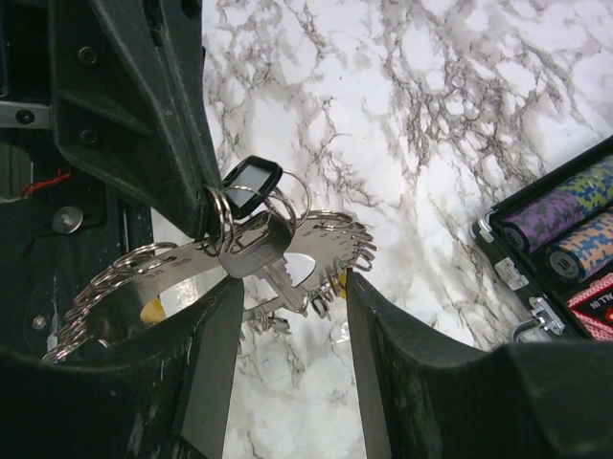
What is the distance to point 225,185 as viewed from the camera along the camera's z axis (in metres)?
0.124

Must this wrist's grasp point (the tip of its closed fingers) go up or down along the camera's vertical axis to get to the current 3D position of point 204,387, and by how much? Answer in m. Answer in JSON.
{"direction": "down", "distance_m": 0.020}

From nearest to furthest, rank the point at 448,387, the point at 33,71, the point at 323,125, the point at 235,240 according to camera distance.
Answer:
1. the point at 448,387
2. the point at 235,240
3. the point at 33,71
4. the point at 323,125

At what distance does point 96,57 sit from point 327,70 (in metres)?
0.365

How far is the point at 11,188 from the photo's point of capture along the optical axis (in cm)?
39.2

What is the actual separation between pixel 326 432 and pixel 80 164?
27.7cm

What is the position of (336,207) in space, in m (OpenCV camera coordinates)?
(0.029, -0.024, 0.391)

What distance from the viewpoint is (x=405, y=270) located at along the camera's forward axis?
0.366 metres

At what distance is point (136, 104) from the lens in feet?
0.418

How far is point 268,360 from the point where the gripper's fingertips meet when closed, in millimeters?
209

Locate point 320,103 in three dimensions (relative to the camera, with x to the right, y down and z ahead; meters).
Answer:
(0.013, -0.150, 0.441)

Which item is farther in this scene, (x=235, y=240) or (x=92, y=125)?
(x=92, y=125)

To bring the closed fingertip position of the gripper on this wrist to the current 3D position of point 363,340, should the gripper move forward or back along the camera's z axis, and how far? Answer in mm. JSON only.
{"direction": "back", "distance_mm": 41}

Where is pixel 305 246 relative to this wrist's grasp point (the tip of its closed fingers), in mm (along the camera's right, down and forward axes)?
(4, -14, 5)

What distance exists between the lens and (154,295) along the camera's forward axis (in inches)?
5.34

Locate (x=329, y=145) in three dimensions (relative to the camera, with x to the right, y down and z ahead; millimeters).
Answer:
(23, -95, 419)

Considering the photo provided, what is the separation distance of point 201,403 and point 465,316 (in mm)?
312

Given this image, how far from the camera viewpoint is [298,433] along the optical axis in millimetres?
312

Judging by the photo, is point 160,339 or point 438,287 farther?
point 438,287

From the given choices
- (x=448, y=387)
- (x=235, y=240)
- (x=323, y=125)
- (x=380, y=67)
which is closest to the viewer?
(x=448, y=387)

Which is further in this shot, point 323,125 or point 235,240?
point 323,125

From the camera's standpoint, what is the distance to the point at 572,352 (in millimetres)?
34

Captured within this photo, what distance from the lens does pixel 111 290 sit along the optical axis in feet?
0.423

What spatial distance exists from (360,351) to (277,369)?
0.237 metres

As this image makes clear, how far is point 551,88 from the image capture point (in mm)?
455

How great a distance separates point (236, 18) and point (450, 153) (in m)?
0.329

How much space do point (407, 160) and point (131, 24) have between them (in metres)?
0.339
